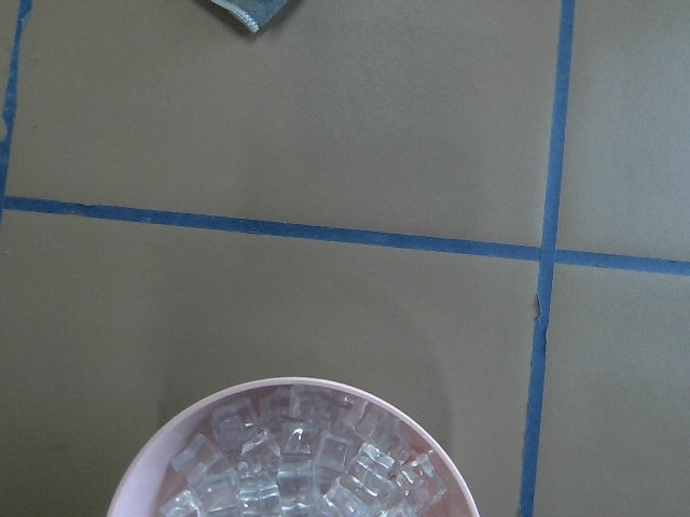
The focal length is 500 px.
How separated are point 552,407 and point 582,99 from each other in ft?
0.735

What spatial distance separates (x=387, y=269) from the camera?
14.15 inches

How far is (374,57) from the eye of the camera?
36.8cm

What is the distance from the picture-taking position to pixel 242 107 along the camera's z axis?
36.7 cm

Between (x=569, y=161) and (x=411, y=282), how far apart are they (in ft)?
0.477

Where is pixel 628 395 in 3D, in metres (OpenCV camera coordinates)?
(0.200, 0.099, 0.353)

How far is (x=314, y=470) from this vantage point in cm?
29.9

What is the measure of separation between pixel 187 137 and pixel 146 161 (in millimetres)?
35

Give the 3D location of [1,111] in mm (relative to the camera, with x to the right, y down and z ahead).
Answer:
(-257, -108, 369)

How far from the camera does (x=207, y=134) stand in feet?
1.202

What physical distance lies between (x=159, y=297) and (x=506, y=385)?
0.842ft

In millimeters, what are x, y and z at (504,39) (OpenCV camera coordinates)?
(116, -161, 367)

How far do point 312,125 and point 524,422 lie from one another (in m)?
0.262

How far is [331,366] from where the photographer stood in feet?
1.169

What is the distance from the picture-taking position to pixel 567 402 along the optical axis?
1.158 feet

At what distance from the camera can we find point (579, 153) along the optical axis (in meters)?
0.362

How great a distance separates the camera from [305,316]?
1.177 feet

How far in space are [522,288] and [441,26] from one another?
201 mm
